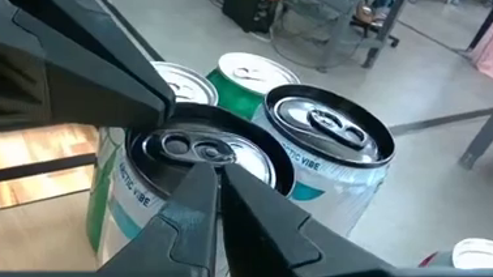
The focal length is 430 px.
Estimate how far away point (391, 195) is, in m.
2.074
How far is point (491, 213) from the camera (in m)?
2.112
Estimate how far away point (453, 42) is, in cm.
432.5
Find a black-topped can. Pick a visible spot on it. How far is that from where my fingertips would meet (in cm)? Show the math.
Where the fingertips would meet: pixel (227, 185), depth ≈ 10.9 cm
Black-topped can: pixel (338, 143), depth ≈ 15.9 cm
Ahead = object depth - fingertip depth = 15.9 - 10.9 = 5.0 cm
Right of the fingertips ≈ 4.6 cm
Down from the fingertips ≈ -0.7 cm
Total distance = √(ahead² + right² + down²) = √(5.0² + 4.6² + (-0.7)²) = 6.8 cm
